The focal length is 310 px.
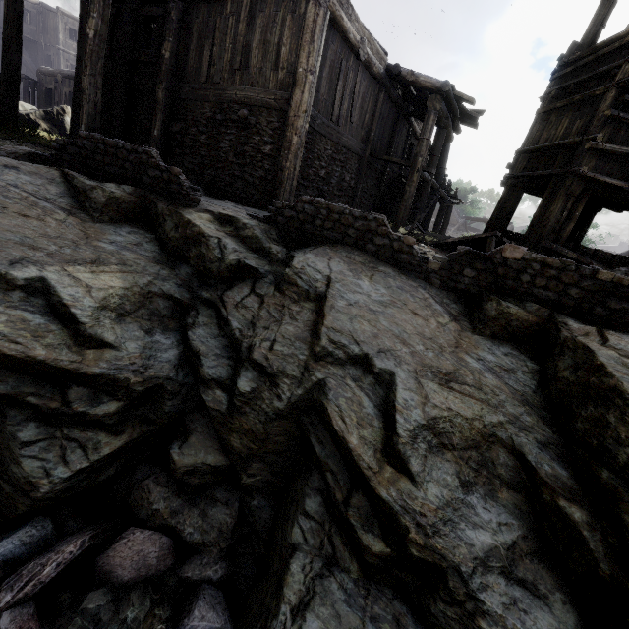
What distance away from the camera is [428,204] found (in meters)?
14.9

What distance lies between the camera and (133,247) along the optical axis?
5766 mm

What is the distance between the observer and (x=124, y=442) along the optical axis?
187 inches

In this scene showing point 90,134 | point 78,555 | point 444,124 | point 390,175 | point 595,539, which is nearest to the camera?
point 595,539

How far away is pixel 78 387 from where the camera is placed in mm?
4348

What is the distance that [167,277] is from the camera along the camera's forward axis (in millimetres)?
5883

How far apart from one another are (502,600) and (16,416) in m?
6.21

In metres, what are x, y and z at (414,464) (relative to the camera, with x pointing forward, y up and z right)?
(3.65, -1.74, 1.16)

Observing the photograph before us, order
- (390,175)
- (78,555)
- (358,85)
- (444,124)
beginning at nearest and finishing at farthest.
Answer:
(78,555) < (358,85) < (444,124) < (390,175)

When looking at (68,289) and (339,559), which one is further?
(68,289)

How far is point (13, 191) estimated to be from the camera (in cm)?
491

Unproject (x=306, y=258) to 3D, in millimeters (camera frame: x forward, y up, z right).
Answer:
(5727, 1011, -152)

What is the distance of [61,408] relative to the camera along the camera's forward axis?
4250 millimetres

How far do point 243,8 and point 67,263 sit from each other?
8.20 meters

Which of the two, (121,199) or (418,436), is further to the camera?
(121,199)

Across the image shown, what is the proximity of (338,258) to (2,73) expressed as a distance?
12933 mm

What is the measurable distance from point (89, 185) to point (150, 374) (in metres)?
3.67

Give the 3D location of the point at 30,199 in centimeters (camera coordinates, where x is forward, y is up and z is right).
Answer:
(504, 185, -454)

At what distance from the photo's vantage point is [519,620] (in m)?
3.26

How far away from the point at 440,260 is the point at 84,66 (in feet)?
32.9

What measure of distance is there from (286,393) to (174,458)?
213cm

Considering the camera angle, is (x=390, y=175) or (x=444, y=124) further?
(x=390, y=175)

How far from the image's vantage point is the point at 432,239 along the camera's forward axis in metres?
10.4
